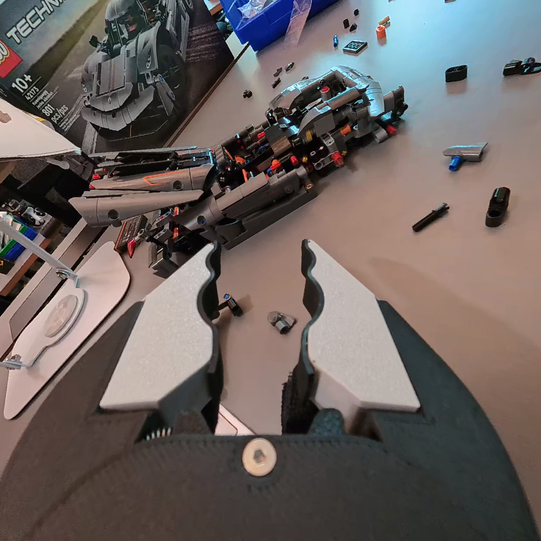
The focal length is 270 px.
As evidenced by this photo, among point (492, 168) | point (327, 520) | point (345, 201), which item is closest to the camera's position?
point (327, 520)

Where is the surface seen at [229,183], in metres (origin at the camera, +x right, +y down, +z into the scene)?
(-0.040, -0.084, 0.256)

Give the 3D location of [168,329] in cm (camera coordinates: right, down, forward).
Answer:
(-3.1, 1.8, 8.0)

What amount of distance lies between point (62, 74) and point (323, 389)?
587 mm

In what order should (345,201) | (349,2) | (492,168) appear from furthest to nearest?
(349,2), (345,201), (492,168)

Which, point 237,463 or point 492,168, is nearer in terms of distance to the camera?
point 237,463

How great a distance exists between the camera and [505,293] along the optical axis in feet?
0.46

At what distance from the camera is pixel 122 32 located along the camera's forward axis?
44.5 centimetres

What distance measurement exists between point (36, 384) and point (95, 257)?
19.2 cm

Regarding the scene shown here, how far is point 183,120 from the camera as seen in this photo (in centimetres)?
56.0

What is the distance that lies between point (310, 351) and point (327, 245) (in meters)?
0.15

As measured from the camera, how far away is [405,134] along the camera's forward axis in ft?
0.75

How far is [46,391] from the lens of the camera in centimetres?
30.6

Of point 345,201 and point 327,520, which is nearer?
point 327,520

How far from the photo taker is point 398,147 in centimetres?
22.5

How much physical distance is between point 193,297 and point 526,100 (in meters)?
0.26

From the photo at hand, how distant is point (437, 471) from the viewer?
2.04 inches

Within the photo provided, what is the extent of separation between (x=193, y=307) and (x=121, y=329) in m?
0.02

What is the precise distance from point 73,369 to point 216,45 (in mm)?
707

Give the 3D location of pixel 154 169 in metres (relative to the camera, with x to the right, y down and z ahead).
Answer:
(-0.107, -0.093, 0.242)

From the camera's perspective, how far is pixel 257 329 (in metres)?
0.20

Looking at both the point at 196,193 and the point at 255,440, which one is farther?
the point at 196,193

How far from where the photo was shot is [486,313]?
0.459 ft
